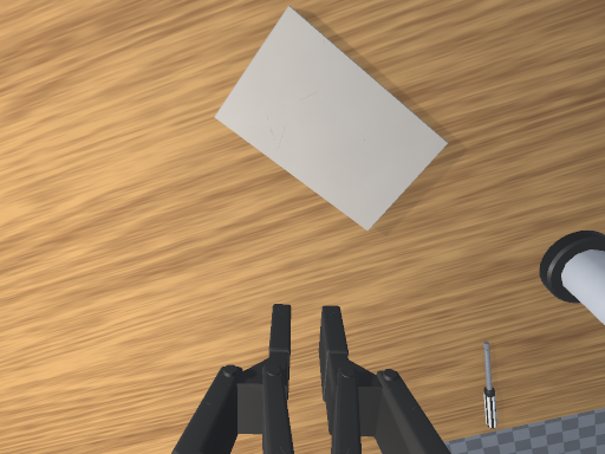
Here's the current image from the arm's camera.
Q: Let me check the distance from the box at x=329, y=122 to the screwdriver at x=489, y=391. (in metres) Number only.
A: 0.434
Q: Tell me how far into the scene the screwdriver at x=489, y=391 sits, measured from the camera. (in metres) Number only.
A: 0.564
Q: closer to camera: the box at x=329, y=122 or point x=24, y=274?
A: box at x=329, y=122
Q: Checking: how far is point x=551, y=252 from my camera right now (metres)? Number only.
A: 0.484
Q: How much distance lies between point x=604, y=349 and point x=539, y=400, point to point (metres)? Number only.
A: 0.113
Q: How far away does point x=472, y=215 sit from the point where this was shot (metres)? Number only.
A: 0.474
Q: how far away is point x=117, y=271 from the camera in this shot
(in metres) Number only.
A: 0.505
